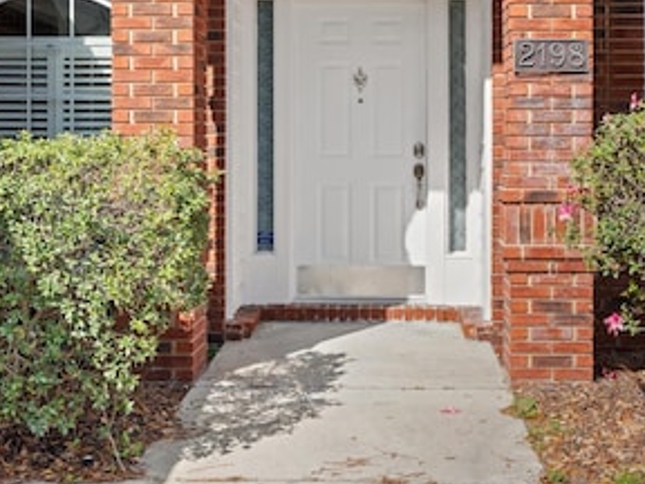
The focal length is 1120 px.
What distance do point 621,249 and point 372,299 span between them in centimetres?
299

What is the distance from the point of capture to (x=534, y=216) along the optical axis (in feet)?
20.2

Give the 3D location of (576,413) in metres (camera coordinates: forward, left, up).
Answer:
(5.83, -1.31, -0.88)

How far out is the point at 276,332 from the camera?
7.79m

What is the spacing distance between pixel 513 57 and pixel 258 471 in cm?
262

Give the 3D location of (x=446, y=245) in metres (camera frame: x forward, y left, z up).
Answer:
(8.30, -0.92, -0.02)

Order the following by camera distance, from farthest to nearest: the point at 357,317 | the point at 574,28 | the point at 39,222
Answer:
the point at 357,317 > the point at 574,28 > the point at 39,222

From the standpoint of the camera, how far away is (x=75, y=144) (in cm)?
517

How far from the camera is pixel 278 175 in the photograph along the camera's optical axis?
27.3 feet

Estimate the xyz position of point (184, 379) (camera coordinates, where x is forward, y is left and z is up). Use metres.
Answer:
(6.43, 0.77, -0.77)

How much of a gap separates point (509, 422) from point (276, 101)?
11.3 feet

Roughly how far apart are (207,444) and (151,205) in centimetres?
125

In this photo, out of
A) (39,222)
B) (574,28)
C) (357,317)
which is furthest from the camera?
(357,317)

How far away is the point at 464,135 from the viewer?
8.28 meters

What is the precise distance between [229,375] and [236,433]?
1.07 metres

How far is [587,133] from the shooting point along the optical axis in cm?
609

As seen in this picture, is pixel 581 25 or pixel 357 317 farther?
pixel 357 317

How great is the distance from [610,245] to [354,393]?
5.44ft

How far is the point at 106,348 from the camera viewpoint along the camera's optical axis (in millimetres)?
5014

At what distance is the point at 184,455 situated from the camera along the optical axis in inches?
211

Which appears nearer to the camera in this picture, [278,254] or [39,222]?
[39,222]

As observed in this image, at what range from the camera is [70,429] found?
17.2 ft
